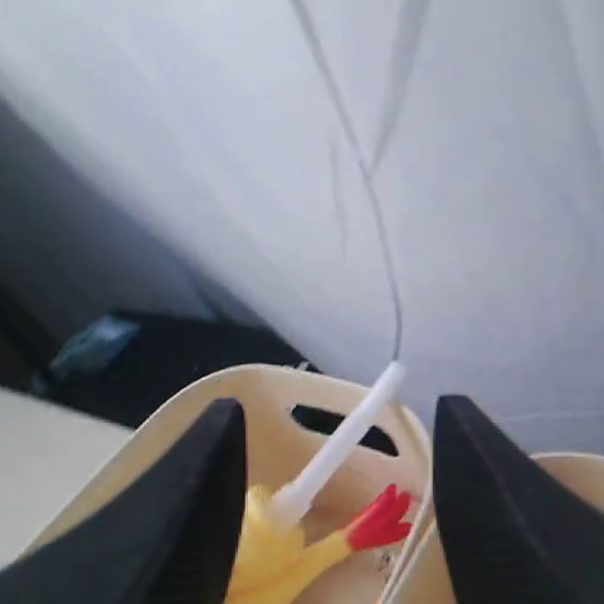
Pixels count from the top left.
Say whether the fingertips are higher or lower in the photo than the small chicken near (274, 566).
Higher.

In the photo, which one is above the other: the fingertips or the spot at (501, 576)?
The fingertips.

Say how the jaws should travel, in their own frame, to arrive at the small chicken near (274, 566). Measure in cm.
2.8 centimeters to the left, 15.5 centimeters down and 12.3 centimeters forward.

